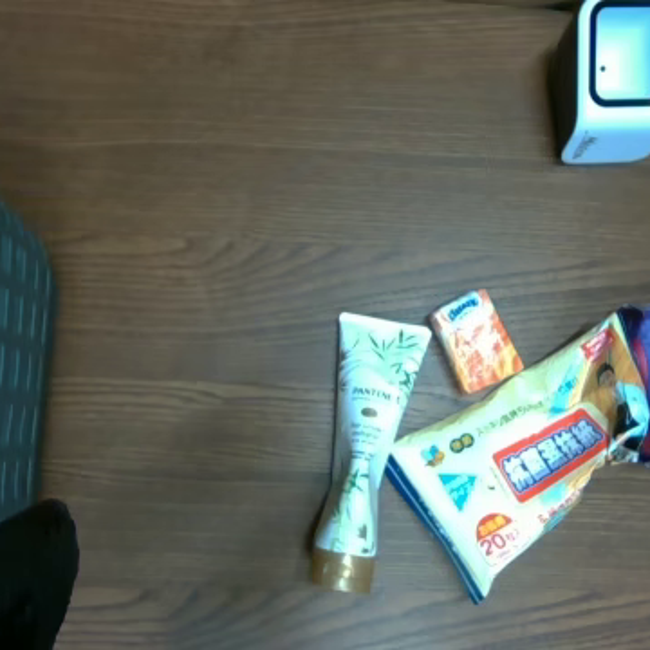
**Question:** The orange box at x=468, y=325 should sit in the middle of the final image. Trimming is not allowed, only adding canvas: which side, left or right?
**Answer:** right

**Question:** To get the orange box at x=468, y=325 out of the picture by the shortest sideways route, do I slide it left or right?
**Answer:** right

